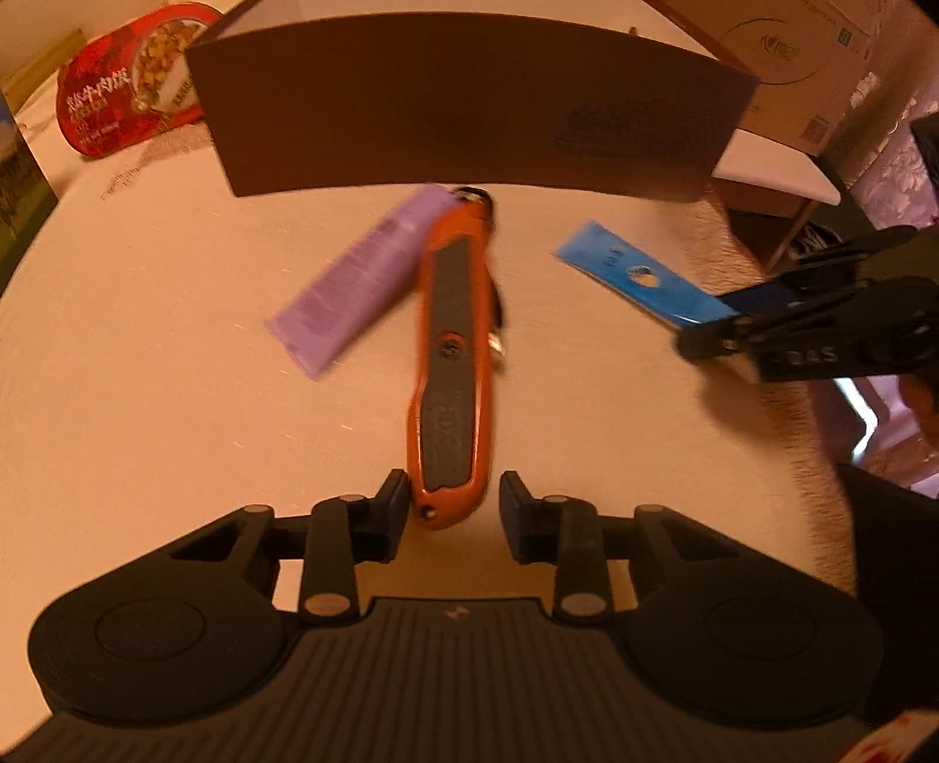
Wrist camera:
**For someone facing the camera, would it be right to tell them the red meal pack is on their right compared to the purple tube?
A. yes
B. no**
A.

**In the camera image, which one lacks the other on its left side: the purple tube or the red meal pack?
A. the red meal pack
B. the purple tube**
A.

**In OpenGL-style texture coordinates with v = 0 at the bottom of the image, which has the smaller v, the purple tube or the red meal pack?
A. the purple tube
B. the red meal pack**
A.

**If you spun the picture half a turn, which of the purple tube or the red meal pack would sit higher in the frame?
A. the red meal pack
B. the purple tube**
B.

